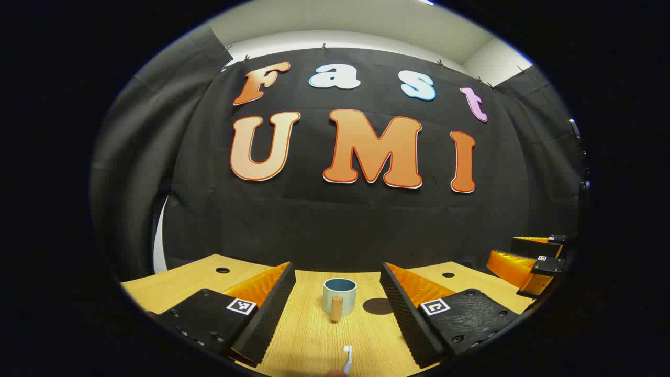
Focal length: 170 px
Seen from the camera, the dark coaster seen at [378, 306] lies further off than the cup seen at [339, 297] by about 2.3 inches.
From the cup seen at [339, 297] to the dark coaster seen at [378, 306] it is 6.3 inches.
Seen from the camera, the point at [366, 222] lies at a depth of 24.0 inches.
